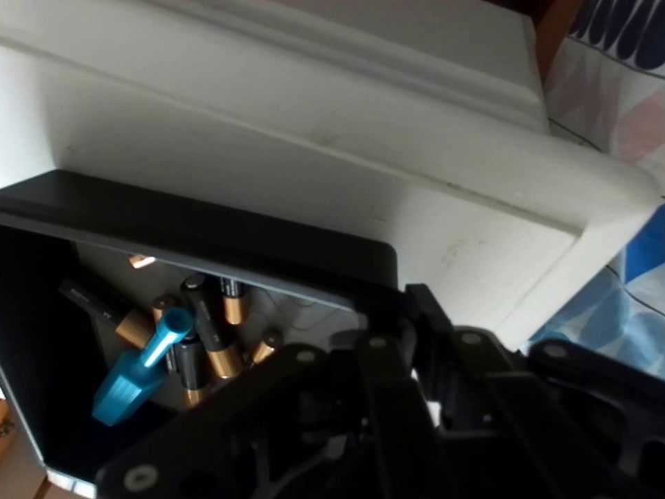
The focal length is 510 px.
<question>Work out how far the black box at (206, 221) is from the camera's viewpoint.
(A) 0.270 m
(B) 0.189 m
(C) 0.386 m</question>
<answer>B</answer>
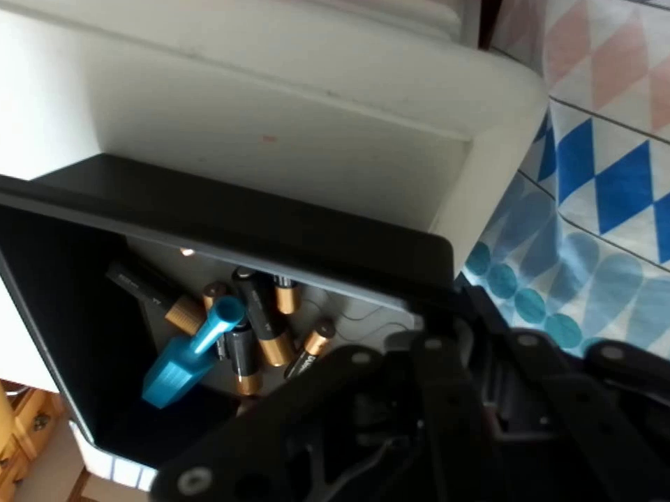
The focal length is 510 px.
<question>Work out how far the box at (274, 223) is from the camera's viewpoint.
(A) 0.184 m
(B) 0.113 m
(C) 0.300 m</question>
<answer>A</answer>
